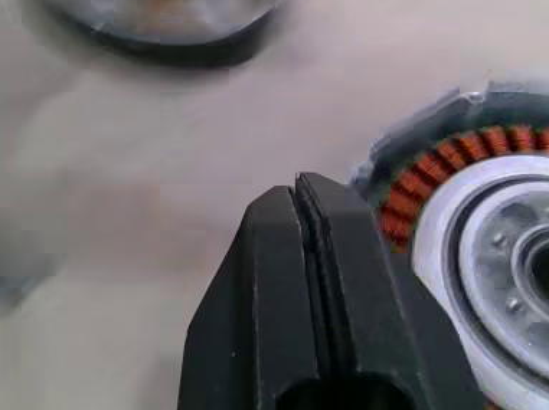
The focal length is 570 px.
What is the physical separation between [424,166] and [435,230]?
0.056 ft

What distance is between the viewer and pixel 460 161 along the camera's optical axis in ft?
0.403

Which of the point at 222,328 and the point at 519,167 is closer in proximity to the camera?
the point at 222,328

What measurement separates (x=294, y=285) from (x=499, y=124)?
93mm

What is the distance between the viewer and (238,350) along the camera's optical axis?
62 millimetres

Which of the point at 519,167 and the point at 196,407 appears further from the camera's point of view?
the point at 519,167

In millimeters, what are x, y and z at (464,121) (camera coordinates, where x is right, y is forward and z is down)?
(46, 137, -20)

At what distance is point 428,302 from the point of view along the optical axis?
0.068 m

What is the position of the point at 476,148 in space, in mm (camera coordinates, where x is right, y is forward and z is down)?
(44, 124, -12)

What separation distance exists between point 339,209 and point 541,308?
0.051 metres

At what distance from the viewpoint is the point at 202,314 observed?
7.1 centimetres

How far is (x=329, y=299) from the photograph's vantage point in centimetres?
6.5

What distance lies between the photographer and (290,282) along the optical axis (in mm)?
67

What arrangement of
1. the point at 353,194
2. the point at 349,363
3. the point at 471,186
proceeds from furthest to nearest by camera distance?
1. the point at 471,186
2. the point at 353,194
3. the point at 349,363

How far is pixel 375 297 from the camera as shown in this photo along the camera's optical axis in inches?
2.55

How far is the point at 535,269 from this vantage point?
110mm

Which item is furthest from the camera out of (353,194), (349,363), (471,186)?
(471,186)

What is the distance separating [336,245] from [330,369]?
1.6cm

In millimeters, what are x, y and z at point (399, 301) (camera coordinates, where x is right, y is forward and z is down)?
(14, 66, 11)

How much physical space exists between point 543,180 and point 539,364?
3.9 cm

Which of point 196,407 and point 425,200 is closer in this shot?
point 196,407

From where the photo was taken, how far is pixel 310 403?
0.059m
